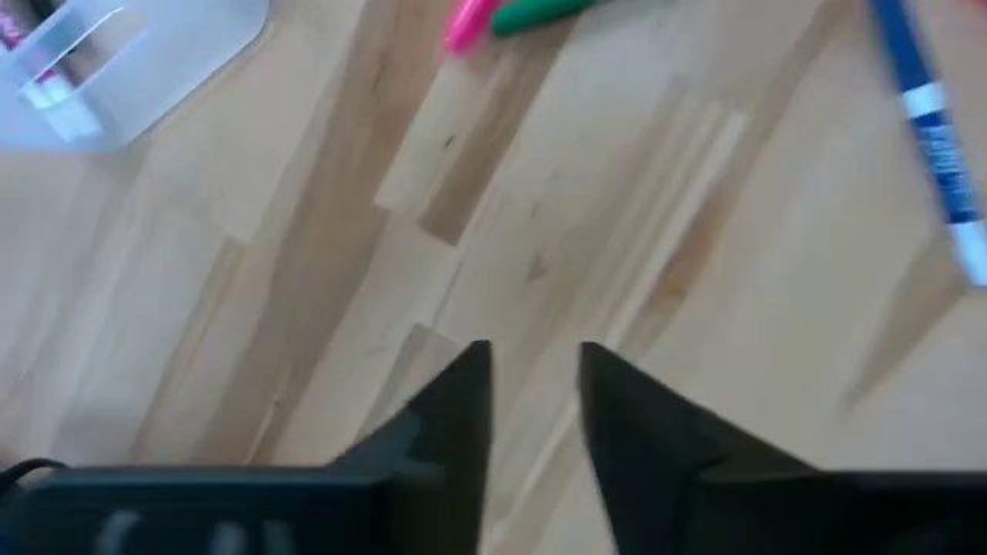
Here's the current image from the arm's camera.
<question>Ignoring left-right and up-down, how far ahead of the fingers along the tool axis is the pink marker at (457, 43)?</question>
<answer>146 millimetres</answer>
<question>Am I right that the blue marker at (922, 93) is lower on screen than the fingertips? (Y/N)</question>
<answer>N</answer>
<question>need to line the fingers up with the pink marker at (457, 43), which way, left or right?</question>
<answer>left</answer>
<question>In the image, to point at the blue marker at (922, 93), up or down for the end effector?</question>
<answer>up</answer>
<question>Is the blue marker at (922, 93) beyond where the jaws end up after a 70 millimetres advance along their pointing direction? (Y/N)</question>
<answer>Y</answer>
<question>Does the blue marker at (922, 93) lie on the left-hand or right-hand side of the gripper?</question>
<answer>right</answer>
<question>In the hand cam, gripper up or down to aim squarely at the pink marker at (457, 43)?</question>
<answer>up</answer>
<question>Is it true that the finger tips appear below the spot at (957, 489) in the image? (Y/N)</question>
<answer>N</answer>
